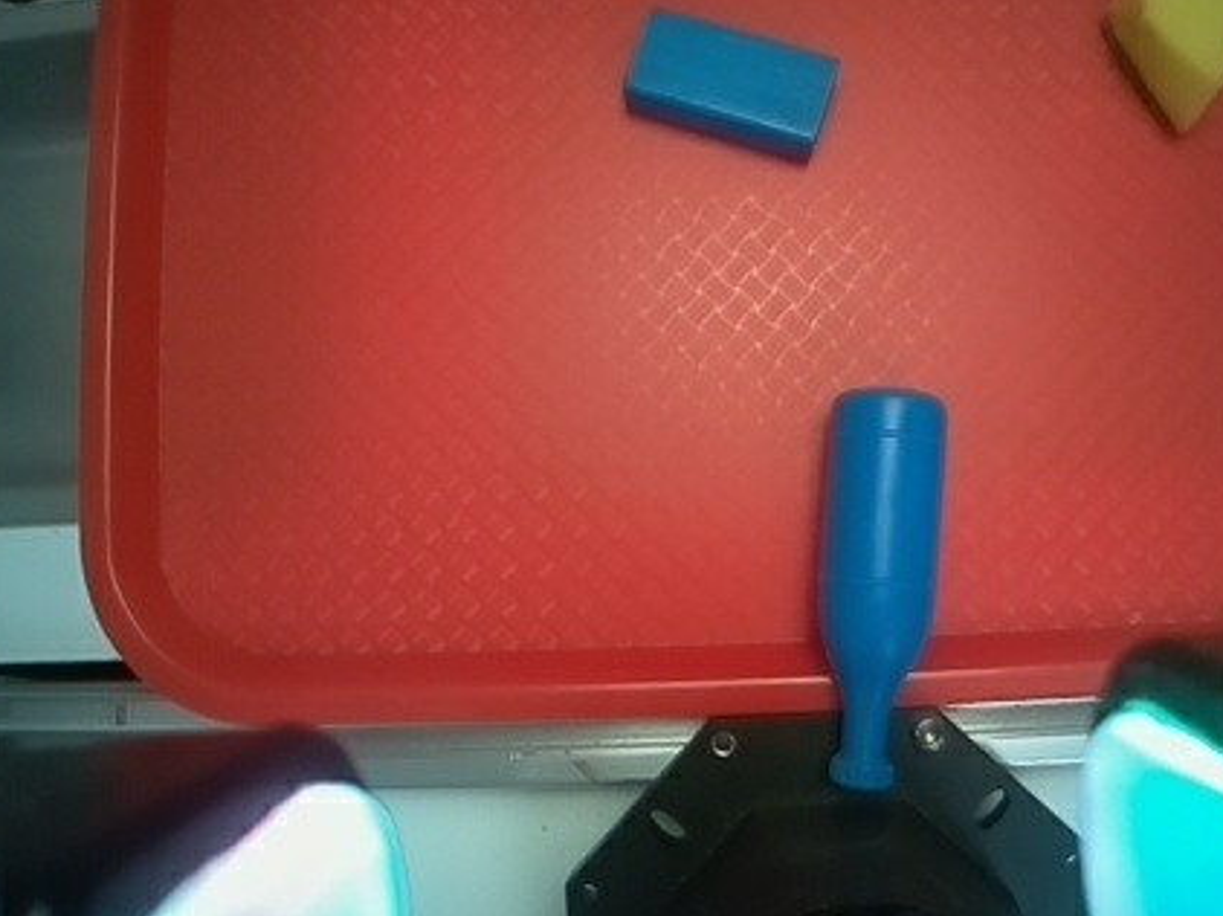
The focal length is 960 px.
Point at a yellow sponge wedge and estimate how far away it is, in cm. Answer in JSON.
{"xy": [1204, 10], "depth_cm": 28.1}
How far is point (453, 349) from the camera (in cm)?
29.2
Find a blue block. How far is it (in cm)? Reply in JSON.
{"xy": [734, 82], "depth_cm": 28.9}
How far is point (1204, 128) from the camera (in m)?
0.30
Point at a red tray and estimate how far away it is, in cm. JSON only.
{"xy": [450, 575], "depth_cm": 28.6}
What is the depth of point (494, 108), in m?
0.30
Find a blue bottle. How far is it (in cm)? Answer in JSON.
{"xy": [879, 563], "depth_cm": 26.5}
